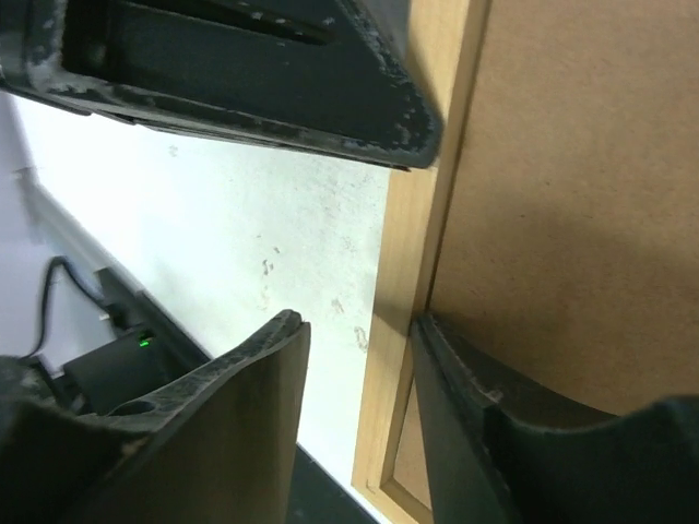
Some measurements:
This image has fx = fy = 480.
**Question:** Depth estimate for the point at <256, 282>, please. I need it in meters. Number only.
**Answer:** 0.239

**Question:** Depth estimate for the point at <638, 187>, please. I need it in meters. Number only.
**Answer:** 0.099

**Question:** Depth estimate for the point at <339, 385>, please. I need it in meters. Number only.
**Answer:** 0.220

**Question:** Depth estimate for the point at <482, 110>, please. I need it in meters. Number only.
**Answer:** 0.117

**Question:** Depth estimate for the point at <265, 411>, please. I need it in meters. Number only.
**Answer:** 0.088

